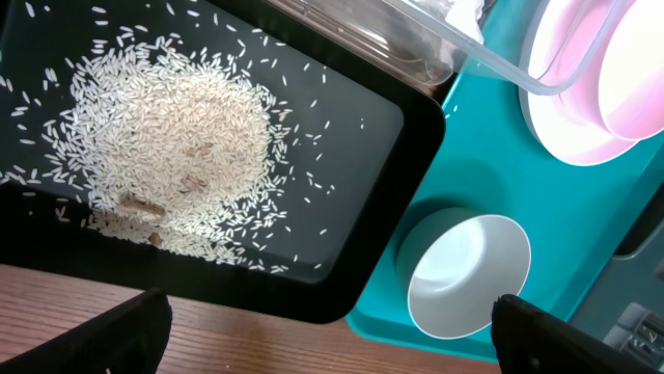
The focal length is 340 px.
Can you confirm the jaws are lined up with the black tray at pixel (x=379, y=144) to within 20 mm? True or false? false
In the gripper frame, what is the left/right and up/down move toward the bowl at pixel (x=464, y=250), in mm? right 127, then down 127
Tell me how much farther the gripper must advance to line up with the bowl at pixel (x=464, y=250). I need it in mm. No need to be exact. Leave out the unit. 196
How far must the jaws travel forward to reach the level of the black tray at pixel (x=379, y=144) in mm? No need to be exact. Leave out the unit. 185
